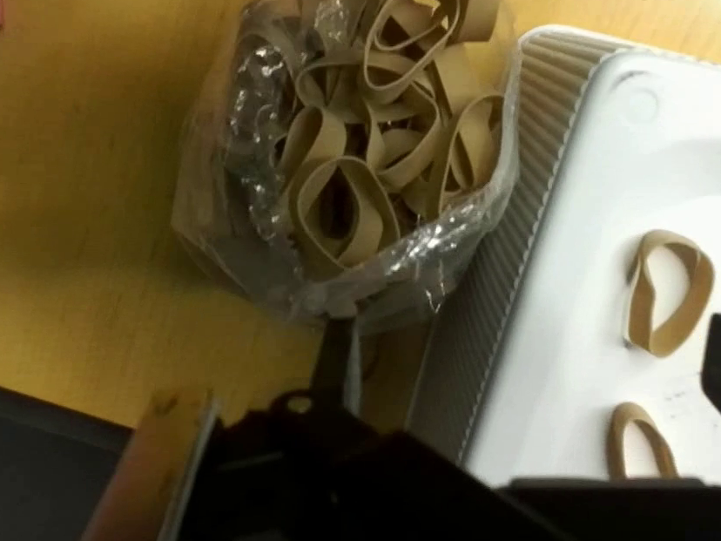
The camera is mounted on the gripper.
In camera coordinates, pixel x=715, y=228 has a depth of 9 inches.
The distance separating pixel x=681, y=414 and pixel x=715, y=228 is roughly 3 inches.
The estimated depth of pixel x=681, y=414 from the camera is 10 inches.
